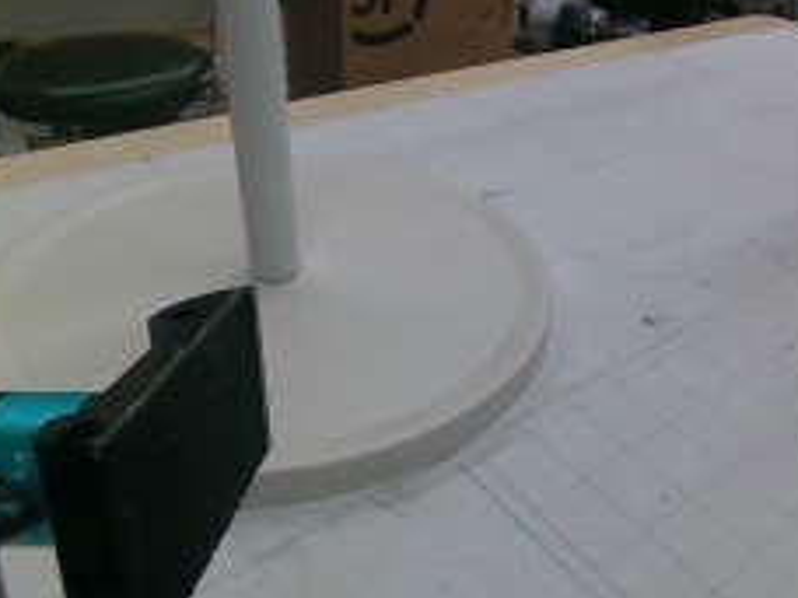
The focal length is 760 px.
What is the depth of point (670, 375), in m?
0.273
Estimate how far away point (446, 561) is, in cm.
19.7
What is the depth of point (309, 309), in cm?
27.4
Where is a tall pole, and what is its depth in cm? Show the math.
Location: (253, 68)
Opposite edges: (227, 80), (286, 74)
Size in the image = sqrt((286 - 227)^2 + (80 - 74)^2) = 59 px
True size ≈ 1.9 cm
Depth = focal length * true size / size in the image = 760 * 1.9 / 59 = 24.5 cm
